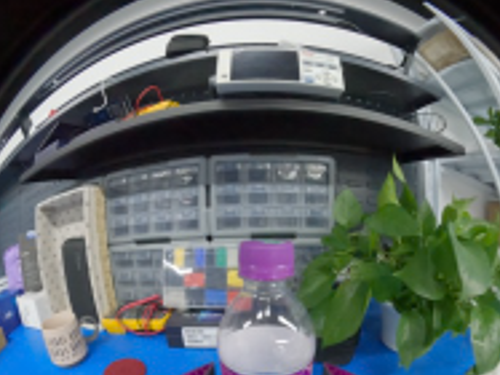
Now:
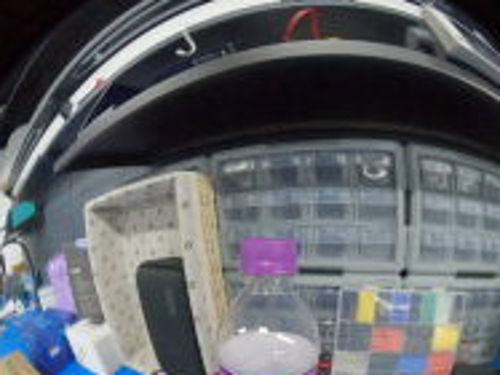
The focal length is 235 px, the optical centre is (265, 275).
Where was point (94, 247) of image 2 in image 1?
[39, 234]
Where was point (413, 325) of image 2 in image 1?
[209, 268]
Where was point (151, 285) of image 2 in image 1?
[69, 252]
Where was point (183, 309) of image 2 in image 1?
[83, 264]
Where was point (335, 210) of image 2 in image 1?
[165, 203]
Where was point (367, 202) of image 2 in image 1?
[182, 196]
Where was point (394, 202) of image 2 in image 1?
[198, 194]
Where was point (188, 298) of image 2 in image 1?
[86, 256]
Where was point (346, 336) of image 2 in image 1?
[169, 278]
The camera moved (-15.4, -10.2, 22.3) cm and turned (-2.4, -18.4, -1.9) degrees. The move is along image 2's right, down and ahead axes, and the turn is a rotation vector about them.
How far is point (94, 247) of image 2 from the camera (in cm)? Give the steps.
Same point in image 1: (39, 234)
Lens distortion: too large to triangulate
Estimated depth: about 34.3 cm
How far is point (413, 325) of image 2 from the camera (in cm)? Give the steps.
Same point in image 1: (209, 268)
Lens distortion: too large to triangulate
Estimated depth: about 26.0 cm
